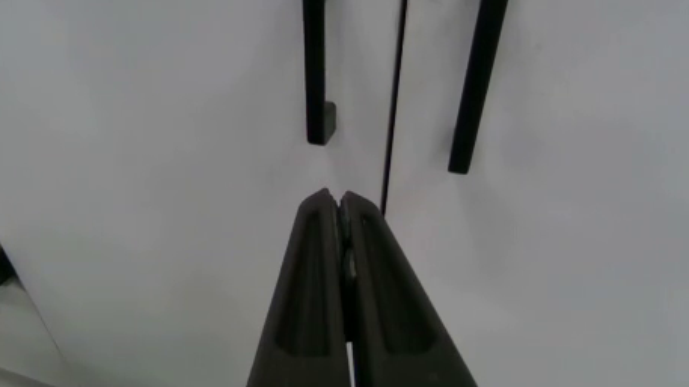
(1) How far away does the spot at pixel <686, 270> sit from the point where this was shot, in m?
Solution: 0.290 m
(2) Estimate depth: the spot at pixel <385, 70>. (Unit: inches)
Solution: 10.4 in
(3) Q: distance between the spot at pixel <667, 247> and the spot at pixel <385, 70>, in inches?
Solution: 7.2 in
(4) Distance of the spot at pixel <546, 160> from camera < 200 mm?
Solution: nope
